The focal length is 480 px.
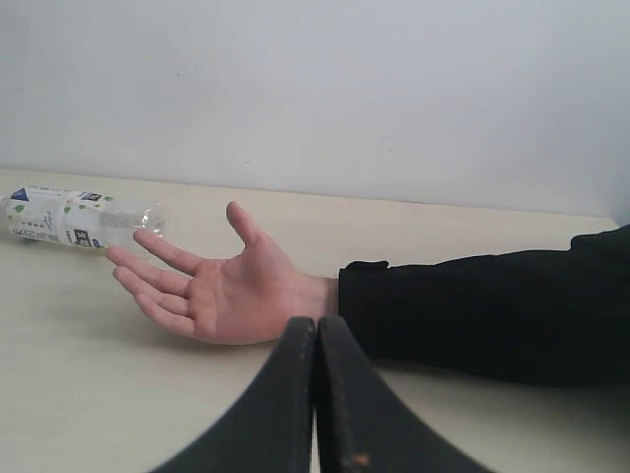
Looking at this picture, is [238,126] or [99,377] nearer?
[99,377]

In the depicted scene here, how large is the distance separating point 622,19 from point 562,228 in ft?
0.898

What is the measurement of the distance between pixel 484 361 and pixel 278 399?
30.9 centimetres

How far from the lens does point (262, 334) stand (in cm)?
38.1

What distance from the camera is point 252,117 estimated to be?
2.212 feet

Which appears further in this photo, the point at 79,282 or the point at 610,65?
the point at 610,65

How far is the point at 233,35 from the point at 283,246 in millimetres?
273

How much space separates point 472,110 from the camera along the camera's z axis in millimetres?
647

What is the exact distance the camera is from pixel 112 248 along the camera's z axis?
414 mm

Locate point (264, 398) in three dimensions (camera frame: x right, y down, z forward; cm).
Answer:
(-0.8, 3.0, 8.0)

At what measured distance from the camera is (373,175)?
0.711 meters

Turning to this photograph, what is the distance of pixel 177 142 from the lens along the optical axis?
2.315ft

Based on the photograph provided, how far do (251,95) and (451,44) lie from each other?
0.264 m

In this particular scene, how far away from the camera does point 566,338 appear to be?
1.083 ft

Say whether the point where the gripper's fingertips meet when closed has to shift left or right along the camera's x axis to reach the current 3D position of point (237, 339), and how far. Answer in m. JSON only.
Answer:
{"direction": "left", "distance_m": 0.062}

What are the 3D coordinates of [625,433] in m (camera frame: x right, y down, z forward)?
(0.254, 0.176, 0.397)

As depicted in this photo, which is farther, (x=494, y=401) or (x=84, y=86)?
(x=84, y=86)

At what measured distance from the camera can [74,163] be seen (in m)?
0.737

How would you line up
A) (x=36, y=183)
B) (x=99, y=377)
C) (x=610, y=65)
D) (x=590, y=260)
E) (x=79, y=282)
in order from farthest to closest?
(x=36, y=183) > (x=610, y=65) > (x=79, y=282) > (x=99, y=377) > (x=590, y=260)

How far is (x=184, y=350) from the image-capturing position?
1.461 feet

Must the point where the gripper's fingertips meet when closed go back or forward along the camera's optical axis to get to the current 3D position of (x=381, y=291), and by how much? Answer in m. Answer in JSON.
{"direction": "forward", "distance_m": 0.245}

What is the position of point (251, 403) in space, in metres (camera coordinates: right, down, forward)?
(-0.010, 0.030, 0.079)

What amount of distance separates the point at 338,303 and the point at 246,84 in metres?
0.381

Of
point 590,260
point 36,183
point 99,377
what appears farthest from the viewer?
point 36,183

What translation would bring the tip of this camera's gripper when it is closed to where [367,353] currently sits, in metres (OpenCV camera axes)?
(0.040, 0.072, 0.257)

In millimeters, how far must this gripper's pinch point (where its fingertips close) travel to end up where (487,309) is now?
255

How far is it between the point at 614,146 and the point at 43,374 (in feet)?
2.352
